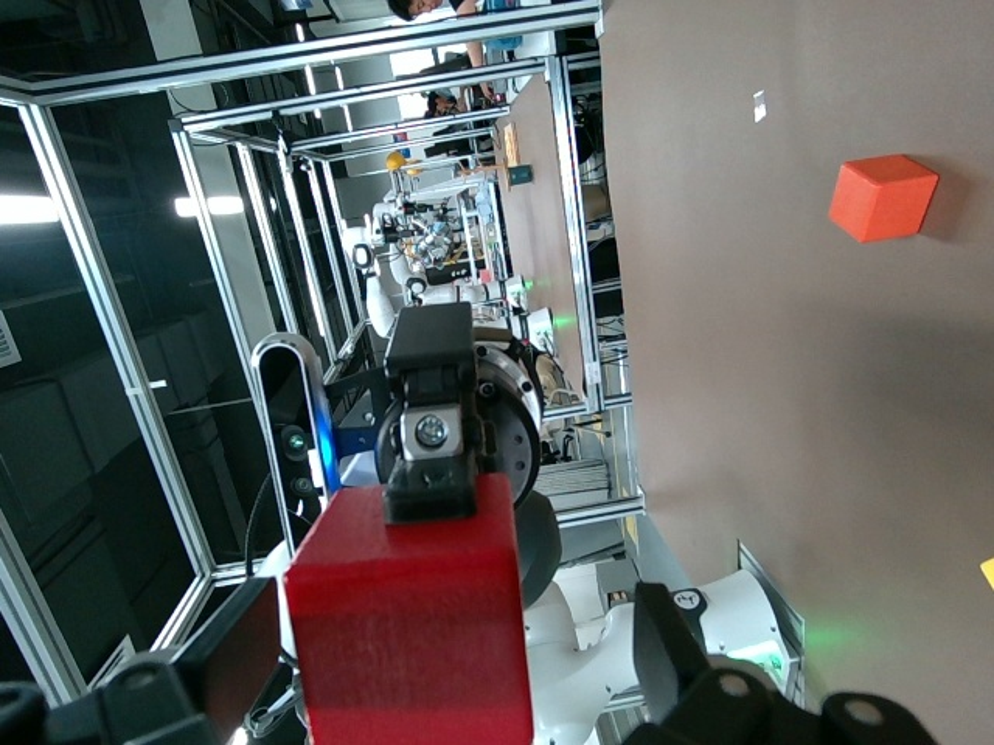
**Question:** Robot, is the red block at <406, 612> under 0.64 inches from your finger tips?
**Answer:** No.

